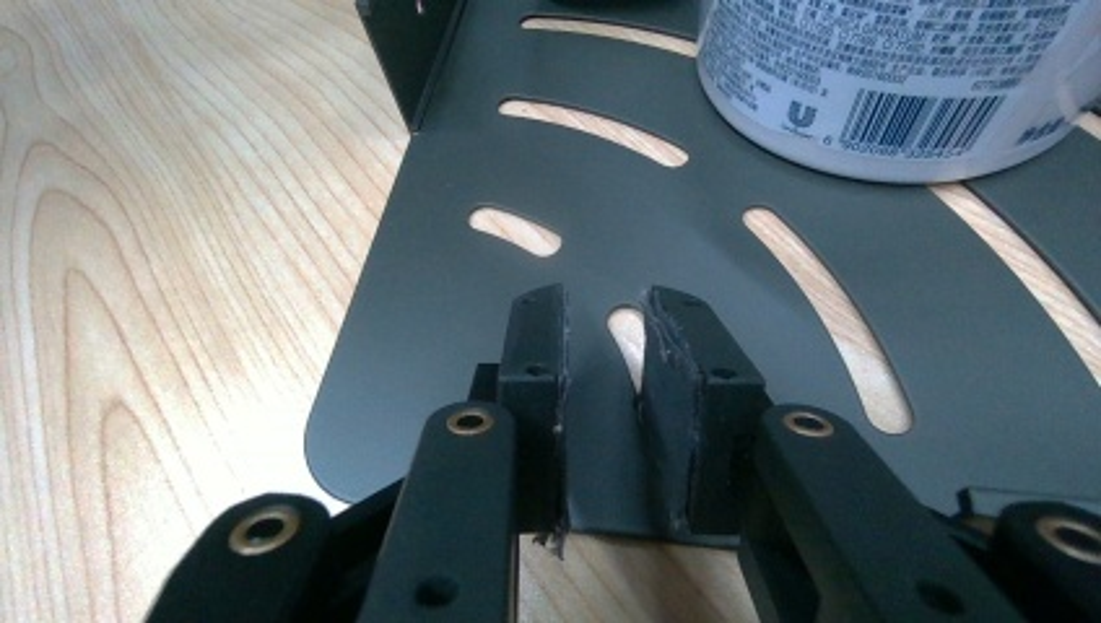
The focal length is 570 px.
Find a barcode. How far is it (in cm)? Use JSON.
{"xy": [915, 125], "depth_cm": 11.1}
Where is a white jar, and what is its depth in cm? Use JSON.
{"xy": [912, 92], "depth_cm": 10.5}
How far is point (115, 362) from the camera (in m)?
0.13
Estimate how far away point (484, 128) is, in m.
0.15
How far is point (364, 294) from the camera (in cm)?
13.0
